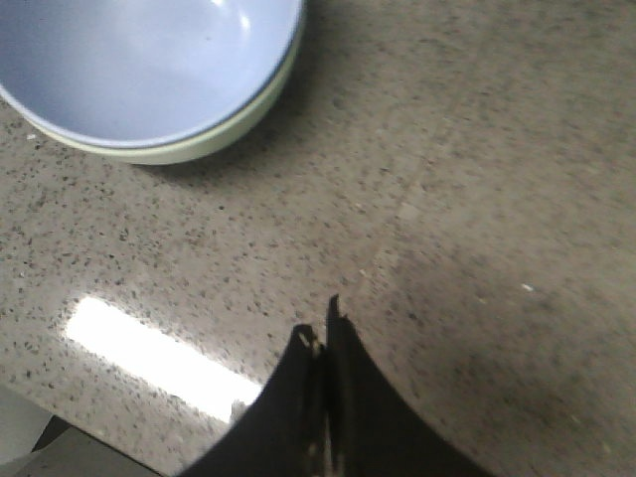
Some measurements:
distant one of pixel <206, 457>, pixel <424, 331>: Pixel <424, 331>.
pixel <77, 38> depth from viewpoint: 0.238 metres.
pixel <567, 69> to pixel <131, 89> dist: 0.225 metres.
